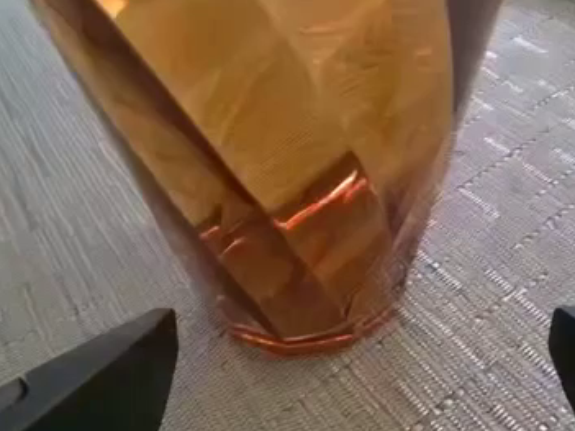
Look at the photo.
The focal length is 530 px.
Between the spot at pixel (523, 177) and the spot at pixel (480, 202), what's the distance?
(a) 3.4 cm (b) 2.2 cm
b
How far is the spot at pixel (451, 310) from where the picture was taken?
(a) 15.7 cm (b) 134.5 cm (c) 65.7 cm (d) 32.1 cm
a
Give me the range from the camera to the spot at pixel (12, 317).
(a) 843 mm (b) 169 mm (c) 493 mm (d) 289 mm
b
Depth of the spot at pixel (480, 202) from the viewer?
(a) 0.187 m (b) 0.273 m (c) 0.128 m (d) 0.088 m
a
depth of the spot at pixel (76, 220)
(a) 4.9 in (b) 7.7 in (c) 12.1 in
b
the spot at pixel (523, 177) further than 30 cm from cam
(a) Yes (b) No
b
